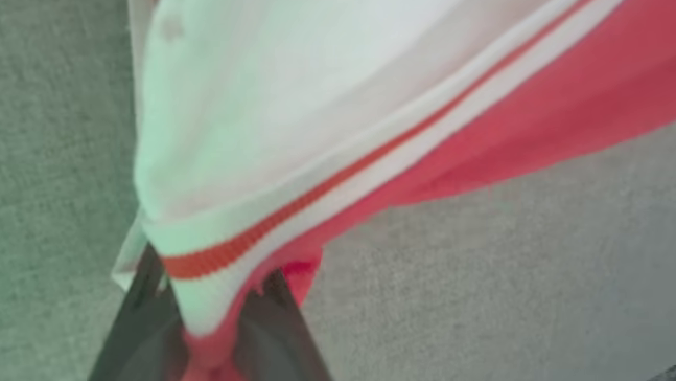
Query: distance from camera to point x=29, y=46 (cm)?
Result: The camera is 8.3 centimetres from point x=29, y=46.
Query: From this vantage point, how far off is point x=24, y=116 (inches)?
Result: 3.4 inches from the camera.
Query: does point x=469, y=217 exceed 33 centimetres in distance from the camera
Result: No
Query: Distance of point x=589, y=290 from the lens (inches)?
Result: 7.1 inches, roughly.
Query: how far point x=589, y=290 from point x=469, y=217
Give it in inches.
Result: I get 2.3 inches.
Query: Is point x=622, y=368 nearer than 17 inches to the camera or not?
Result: Yes
